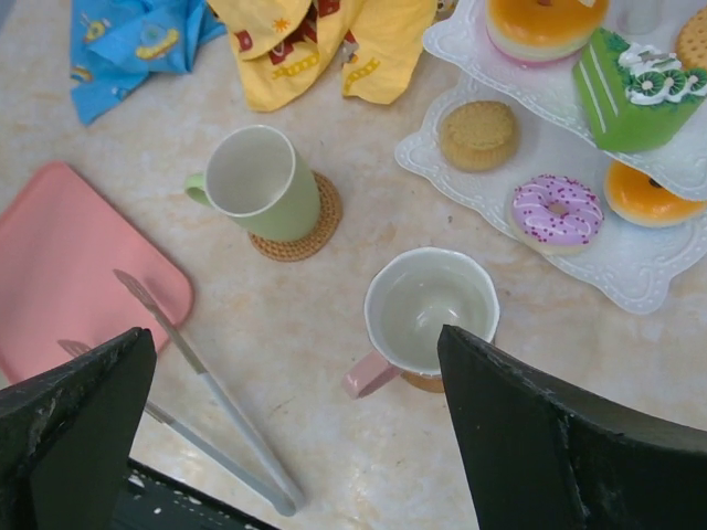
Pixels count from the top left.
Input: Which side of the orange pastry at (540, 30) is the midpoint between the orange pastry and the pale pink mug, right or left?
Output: left
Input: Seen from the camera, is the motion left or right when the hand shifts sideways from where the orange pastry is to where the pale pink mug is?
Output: left
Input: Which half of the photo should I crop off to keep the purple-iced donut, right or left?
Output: left
